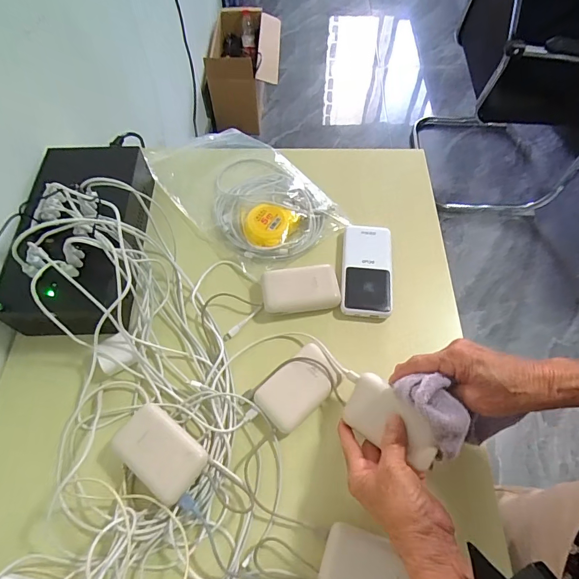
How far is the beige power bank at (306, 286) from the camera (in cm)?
53.5
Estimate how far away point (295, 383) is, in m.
0.464
